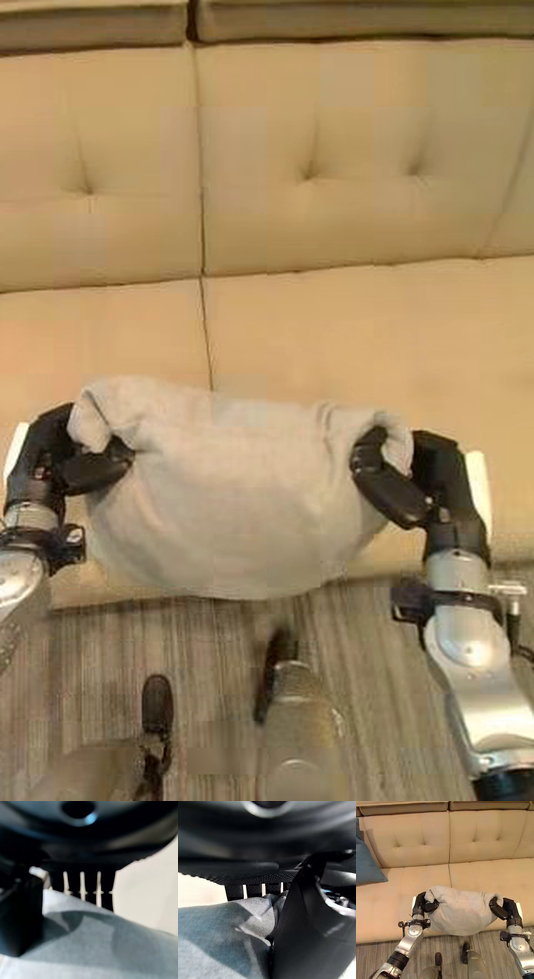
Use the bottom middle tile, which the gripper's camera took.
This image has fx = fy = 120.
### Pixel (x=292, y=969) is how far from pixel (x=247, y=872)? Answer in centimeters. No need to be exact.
It comes to 6 centimeters.

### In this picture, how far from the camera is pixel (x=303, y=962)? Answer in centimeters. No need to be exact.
Somewhere near 6 centimeters.

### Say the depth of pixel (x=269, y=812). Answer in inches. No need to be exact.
Close to 2 inches.

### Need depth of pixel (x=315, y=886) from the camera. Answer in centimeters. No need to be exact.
Close to 5 centimeters.

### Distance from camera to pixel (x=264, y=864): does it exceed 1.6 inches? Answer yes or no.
Yes.

